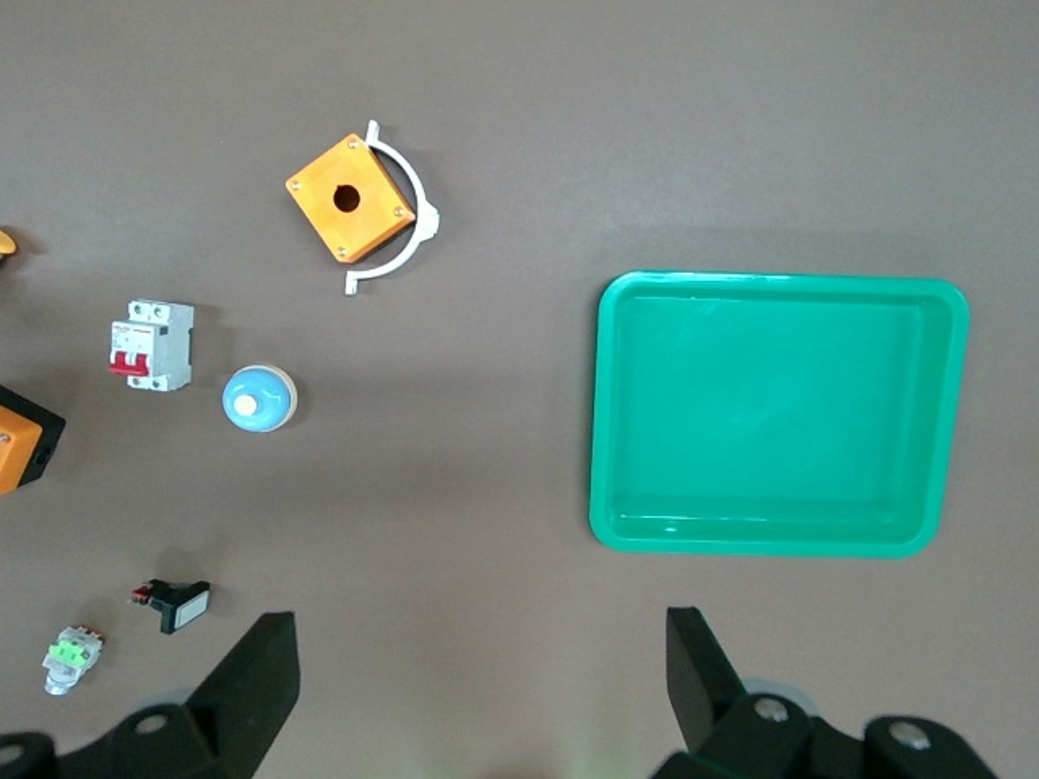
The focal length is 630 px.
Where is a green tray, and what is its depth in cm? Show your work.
Position in the image: (776, 409)
Edges: (594, 410), (954, 419)
Apparent size = sqrt((954 - 594)**2 + (419 - 410)**2) = 360 px
Actual size ~ 33.1 cm
Depth = focal length * actual size / apparent size = 630 * 33.1 / 360 = 57.9 cm
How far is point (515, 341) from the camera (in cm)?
59.2
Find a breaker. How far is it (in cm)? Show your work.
Position in the image: (150, 352)
Edges: (149, 389), (152, 300)
Apparent size = sqrt((152 - 149)**2 + (389 - 300)**2) = 89 px
Actual size ~ 7.9 cm
Depth = focal length * actual size / apparent size = 630 * 7.9 / 89 = 55.9 cm
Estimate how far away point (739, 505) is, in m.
0.617
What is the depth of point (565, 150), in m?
0.561
